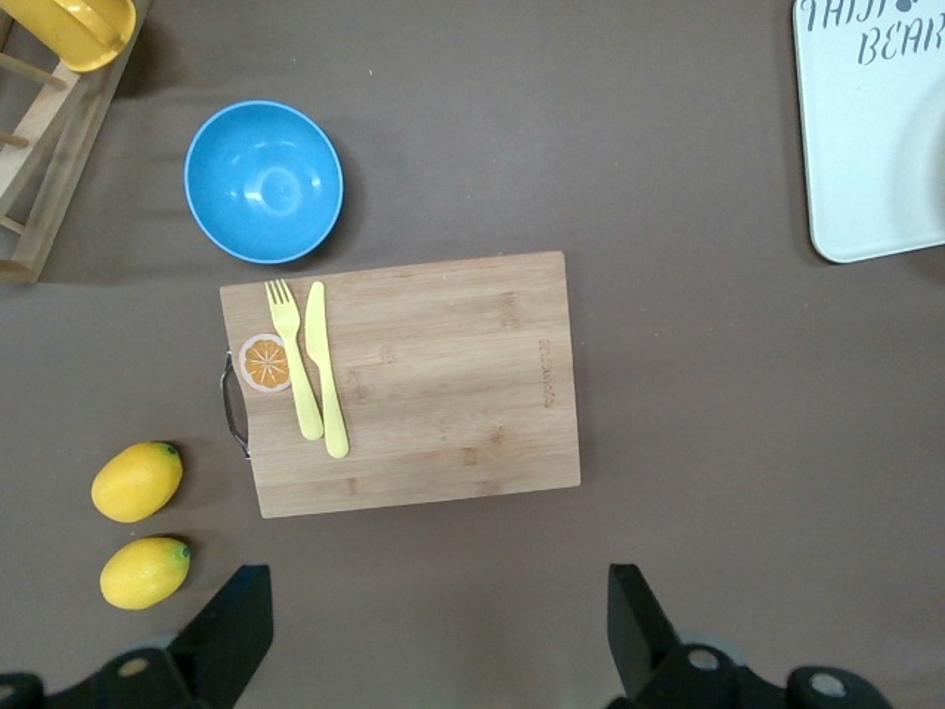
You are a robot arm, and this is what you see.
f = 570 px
Tool tip up/down in camera frame to the cutting board at (451, 353):
Up.
three-part end effector move to the yellow plastic fork at (287, 318):
Left by 6.7 inches, up by 2.7 inches and forward by 15.0 inches.
the cutting board at (451, 353) observed depth:
21.8 inches.
